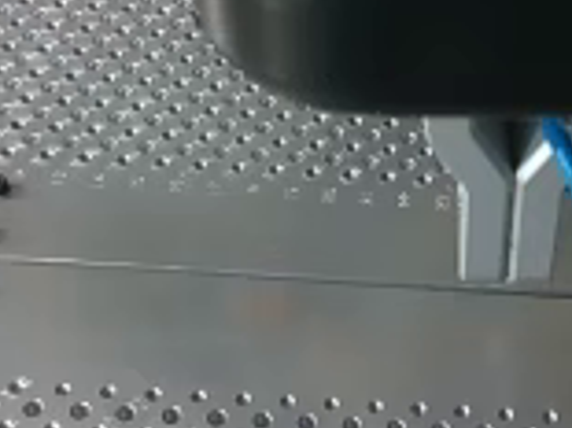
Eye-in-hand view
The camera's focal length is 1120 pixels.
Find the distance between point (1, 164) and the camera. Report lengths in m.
The camera is separated from point (1, 164) by 0.607 metres.
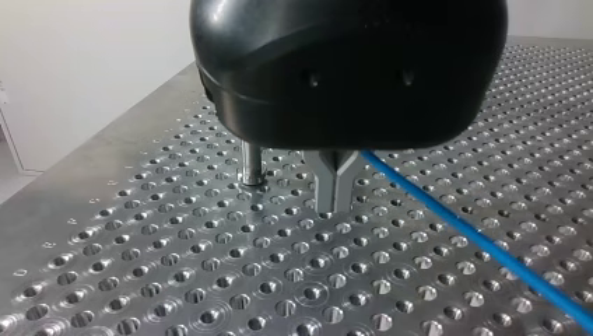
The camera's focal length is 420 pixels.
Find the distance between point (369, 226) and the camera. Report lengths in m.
The camera is separated from point (369, 226) by 0.231 metres.
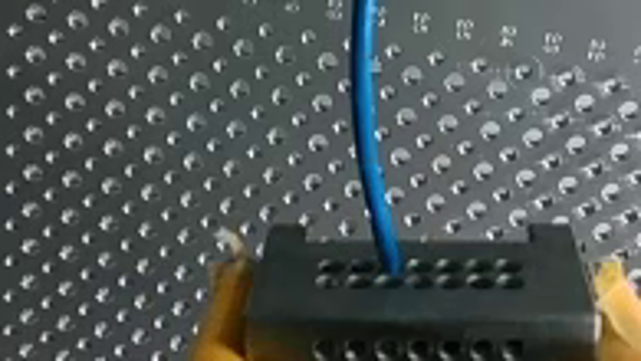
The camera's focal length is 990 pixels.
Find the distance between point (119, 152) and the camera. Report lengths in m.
The camera is separated from point (119, 152) by 0.496 metres.
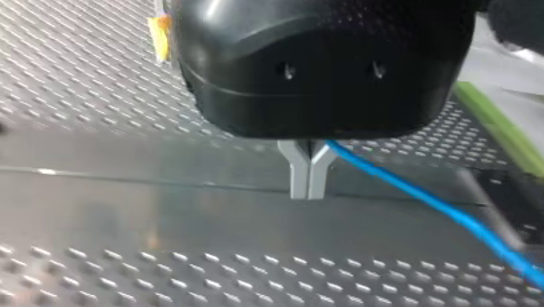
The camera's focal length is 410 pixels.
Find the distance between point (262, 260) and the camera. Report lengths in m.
The camera is separated from point (262, 260) by 0.270 metres.
